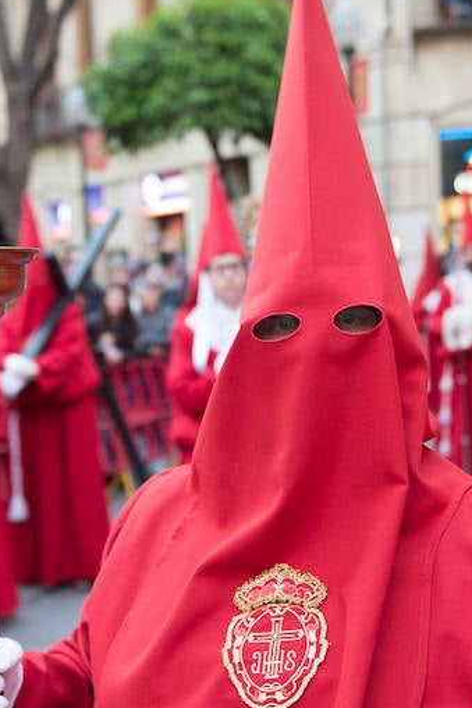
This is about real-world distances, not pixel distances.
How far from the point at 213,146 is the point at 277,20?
2262 millimetres

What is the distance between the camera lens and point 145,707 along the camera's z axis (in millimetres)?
1472

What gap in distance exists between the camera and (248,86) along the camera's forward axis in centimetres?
1445

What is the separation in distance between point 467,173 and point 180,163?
7021 mm

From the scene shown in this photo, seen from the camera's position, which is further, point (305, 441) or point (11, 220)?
point (11, 220)

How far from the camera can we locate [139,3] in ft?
79.6

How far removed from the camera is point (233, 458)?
1.54 metres

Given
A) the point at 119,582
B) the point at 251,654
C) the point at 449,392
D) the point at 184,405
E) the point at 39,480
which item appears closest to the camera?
the point at 251,654

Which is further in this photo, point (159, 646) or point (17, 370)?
point (17, 370)

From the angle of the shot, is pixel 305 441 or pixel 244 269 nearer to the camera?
pixel 305 441

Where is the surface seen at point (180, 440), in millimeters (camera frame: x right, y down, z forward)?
(-306, 476, 5477)

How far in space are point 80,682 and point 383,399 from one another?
0.79 meters

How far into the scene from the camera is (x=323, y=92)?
159cm

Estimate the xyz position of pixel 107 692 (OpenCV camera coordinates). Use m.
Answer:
(-0.20, 0.53, 1.54)

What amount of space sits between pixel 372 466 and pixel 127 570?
0.50m

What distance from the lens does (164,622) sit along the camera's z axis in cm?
151

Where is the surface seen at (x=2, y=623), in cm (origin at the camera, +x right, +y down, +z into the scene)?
(-139, 161, 587)

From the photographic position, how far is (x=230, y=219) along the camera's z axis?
5.77 meters

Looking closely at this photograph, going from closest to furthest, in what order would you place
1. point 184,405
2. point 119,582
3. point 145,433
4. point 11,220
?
point 119,582
point 184,405
point 145,433
point 11,220

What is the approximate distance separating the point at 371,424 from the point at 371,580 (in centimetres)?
22

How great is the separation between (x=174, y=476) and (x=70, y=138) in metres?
26.1

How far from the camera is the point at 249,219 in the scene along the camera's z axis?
22.6ft

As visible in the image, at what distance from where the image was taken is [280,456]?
148 centimetres
